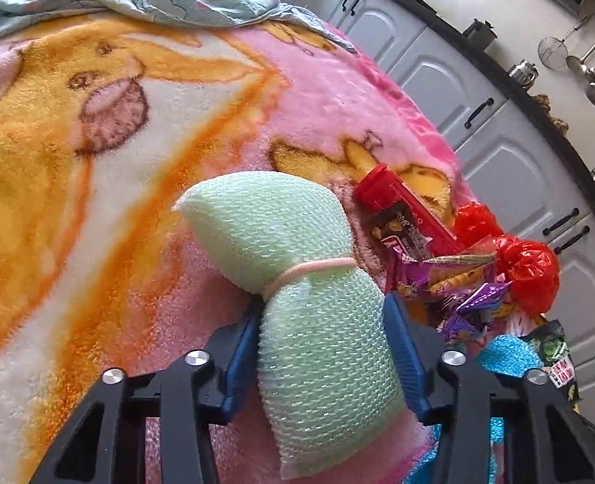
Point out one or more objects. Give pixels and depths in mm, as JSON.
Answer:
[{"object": "red chocolate wrapper", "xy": [408, 220], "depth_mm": 180}]

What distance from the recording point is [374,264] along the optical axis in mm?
180

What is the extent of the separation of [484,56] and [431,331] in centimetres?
91.9

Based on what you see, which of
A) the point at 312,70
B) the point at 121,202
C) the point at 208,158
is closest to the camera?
the point at 121,202

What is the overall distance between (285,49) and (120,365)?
0.359m

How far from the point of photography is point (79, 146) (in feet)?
0.406

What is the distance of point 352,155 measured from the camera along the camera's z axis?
0.237 meters

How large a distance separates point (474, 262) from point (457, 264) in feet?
0.048

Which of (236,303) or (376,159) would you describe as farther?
(376,159)

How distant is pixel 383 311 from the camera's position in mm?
112

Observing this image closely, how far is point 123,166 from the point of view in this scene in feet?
0.437

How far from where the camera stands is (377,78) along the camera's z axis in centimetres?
38.9

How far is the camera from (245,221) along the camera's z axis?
0.109 meters

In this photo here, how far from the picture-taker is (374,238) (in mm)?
193

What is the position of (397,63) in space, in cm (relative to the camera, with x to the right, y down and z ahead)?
(34.8, -64.2, 87.1)

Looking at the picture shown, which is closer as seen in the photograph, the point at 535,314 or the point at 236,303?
the point at 236,303

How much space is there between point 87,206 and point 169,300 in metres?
0.062

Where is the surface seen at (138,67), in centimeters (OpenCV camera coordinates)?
(-12.7, -13.3, 17.5)
